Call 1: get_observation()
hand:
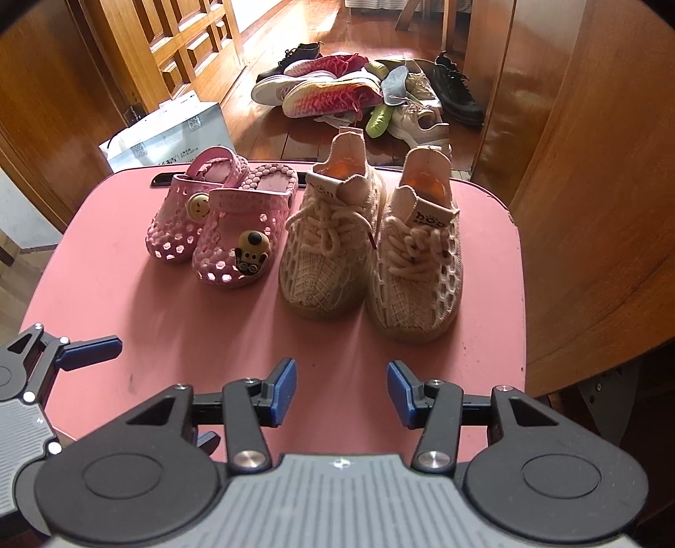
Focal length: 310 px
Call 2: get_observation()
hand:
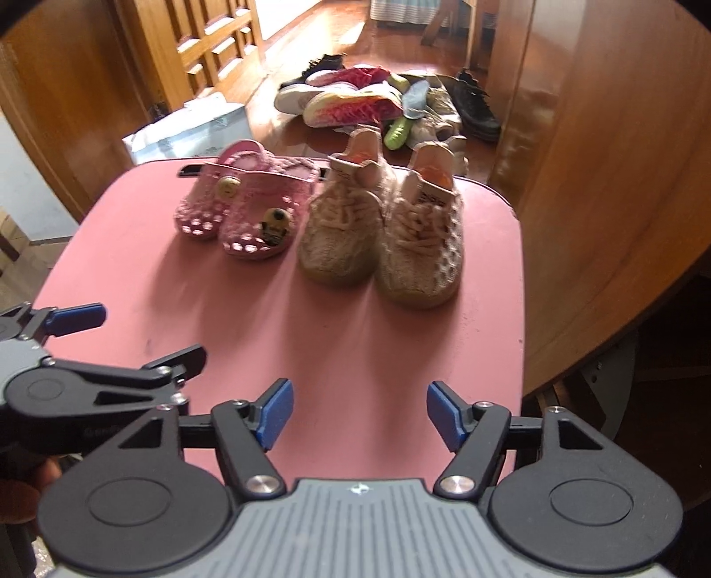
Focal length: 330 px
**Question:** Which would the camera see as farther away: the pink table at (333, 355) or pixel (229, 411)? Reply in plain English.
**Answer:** The pink table at (333, 355), I'd say.

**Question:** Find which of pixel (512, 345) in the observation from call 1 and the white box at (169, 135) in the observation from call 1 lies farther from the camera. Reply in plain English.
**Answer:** The white box at (169, 135) in the observation from call 1, it's more distant.

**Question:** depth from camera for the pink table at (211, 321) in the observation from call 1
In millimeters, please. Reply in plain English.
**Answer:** It's about 252 millimetres away.

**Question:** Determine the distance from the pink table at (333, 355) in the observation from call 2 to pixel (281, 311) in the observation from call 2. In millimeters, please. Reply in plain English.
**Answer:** About 61 millimetres apart.

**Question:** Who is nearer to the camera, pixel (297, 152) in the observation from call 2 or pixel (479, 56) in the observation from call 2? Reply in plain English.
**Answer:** Pretty sure it's pixel (297, 152) in the observation from call 2.

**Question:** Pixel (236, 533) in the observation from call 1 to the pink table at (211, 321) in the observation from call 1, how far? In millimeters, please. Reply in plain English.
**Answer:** I'd say 237 millimetres.

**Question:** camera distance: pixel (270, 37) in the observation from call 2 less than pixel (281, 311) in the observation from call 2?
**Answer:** No.

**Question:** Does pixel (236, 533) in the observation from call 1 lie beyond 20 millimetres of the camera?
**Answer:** Yes.

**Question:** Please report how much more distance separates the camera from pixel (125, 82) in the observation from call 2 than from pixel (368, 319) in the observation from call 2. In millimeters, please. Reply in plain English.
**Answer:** 169 millimetres more distance.

